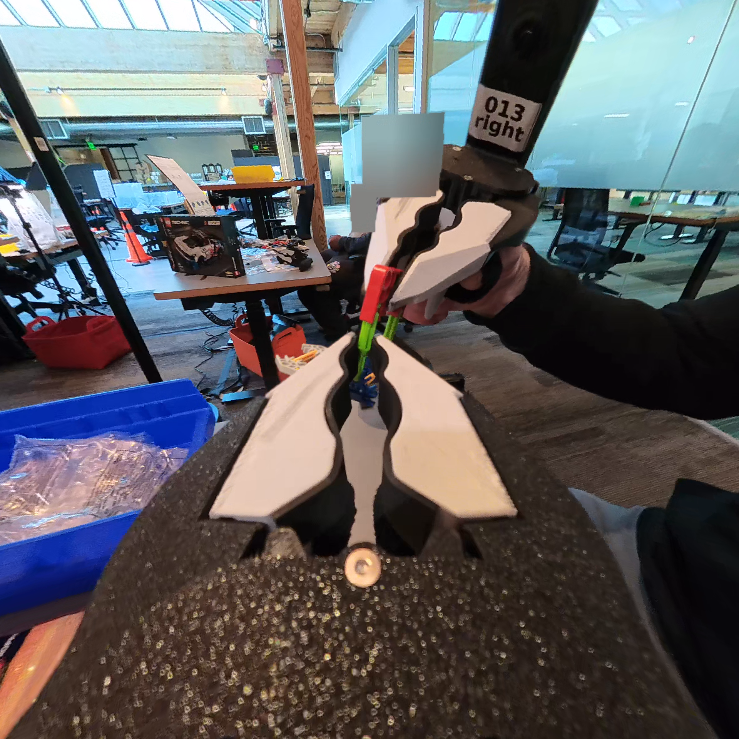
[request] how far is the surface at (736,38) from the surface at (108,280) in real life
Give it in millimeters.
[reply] 2436 millimeters.
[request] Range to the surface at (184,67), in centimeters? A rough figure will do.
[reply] 482 centimeters.
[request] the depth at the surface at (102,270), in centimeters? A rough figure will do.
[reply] 108 centimeters.
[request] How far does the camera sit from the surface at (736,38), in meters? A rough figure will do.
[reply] 1.13 meters.
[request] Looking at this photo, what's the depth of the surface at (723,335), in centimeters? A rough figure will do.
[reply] 30 centimeters.
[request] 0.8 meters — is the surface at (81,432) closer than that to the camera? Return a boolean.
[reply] True
